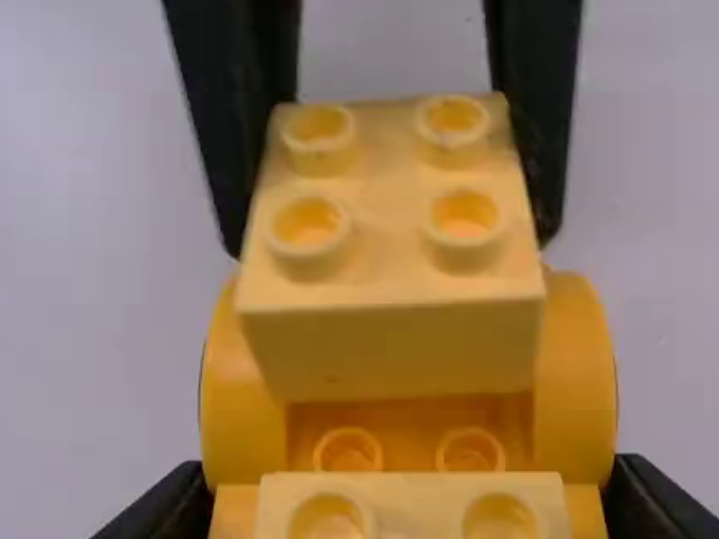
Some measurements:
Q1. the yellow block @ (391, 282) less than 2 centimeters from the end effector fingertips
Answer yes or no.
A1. no

